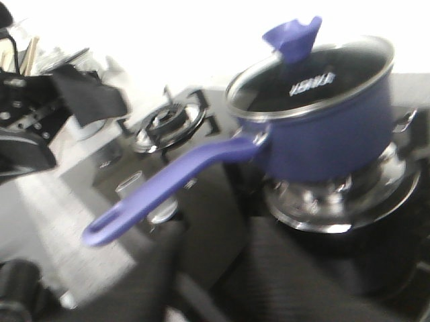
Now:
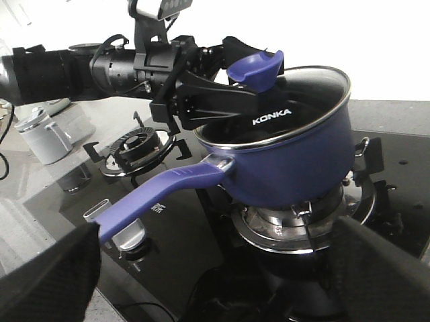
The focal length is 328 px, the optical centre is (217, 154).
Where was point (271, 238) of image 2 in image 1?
[304, 215]
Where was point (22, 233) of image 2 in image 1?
[58, 205]
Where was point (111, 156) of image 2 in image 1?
[141, 133]
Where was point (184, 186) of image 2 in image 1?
[218, 160]
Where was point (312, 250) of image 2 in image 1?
[347, 228]
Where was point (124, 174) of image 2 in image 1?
[154, 150]
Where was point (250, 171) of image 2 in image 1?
[286, 145]
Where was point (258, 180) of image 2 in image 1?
[293, 154]
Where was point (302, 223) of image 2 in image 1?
[338, 200]
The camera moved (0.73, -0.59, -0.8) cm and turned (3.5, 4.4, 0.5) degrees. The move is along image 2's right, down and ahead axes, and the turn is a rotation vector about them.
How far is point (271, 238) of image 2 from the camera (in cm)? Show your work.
In image 1: (304, 215)
Lens distortion: small
With the camera's turn undone = (304, 215) rotated by (-3.5, -4.4, -0.5) degrees = (279, 234)
Shift in x = 279 - 271 = 8 px, too small to triangulate
Depth ≈ 38.0 cm
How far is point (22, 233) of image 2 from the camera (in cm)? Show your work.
In image 1: (58, 205)
Lens distortion: small
With the camera's turn undone = (58, 205) rotated by (-3.5, -4.4, -0.5) degrees = (24, 230)
Shift in y = 230 - 233 = -3 px, too small to triangulate
Depth ≈ 63.7 cm
